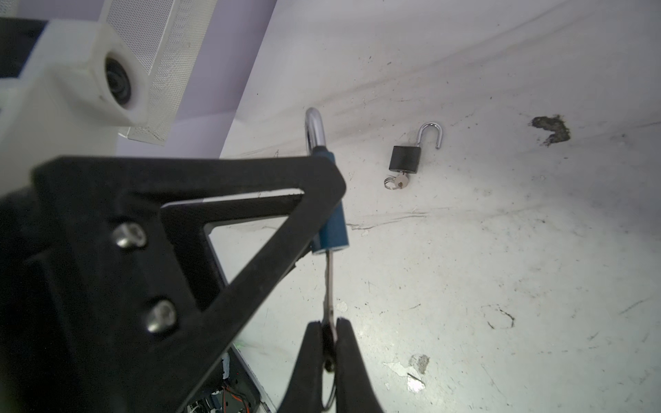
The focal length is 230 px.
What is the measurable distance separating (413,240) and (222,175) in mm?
237

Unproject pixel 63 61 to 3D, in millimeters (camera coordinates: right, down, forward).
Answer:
(-95, -47, 83)

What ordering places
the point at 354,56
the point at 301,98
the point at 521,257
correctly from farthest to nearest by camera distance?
1. the point at 301,98
2. the point at 354,56
3. the point at 521,257

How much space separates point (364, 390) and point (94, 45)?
14.6cm

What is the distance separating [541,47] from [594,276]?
202 millimetres

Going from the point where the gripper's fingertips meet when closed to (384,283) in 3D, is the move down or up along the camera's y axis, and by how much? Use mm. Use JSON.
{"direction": "down", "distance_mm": 42}

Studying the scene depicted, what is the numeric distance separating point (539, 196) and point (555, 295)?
0.079 m

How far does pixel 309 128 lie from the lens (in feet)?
0.344

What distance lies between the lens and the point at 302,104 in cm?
40.4

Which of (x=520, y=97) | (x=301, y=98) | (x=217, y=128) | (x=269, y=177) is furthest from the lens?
(x=217, y=128)

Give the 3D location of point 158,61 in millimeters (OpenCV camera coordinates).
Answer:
(-226, -175, 312)

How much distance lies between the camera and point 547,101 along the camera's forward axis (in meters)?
0.217

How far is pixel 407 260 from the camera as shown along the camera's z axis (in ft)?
0.863

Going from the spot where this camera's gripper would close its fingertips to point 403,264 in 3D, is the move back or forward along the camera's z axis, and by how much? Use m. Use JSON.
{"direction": "forward", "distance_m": 0.171}

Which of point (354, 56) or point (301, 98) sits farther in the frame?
point (301, 98)

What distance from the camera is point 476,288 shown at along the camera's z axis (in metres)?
0.224

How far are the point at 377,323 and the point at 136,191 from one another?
273 mm

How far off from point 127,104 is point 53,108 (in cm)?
2.7

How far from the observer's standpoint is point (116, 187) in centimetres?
5.9

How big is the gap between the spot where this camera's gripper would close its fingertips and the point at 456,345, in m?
0.200

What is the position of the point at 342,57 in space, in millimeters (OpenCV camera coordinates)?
(26, -213, 370)

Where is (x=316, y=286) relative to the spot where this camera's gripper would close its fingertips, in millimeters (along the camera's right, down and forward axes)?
(-13, 63, 232)

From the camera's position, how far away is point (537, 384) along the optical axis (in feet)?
0.626

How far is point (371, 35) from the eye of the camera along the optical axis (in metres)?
0.345

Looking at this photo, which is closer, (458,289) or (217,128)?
(458,289)

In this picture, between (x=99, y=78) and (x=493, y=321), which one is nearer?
(x=99, y=78)

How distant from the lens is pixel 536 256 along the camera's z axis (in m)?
0.204
